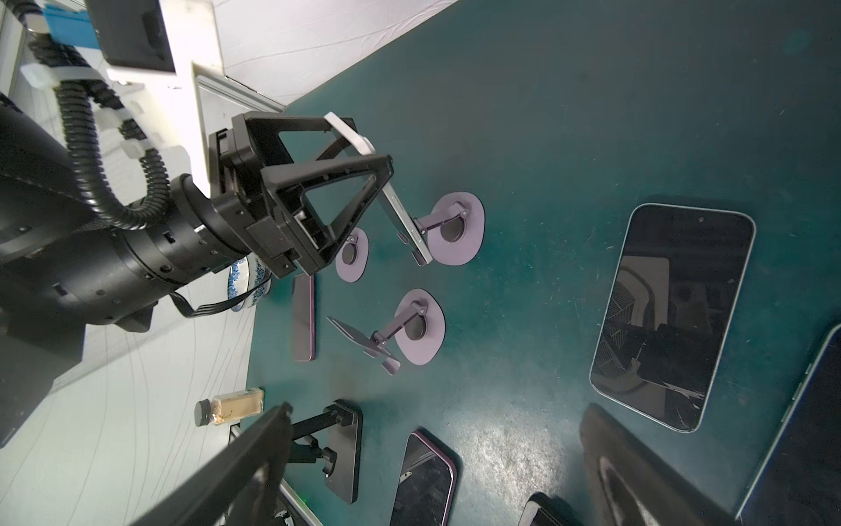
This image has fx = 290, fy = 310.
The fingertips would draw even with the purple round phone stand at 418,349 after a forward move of 222 mm.
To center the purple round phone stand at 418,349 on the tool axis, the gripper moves 17 mm left and 178 mm down.
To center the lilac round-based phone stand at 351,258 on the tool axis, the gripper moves 131 mm left and 129 mm down.
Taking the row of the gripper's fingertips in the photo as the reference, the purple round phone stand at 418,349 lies above it.
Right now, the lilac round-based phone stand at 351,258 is 406 mm from the gripper tips.
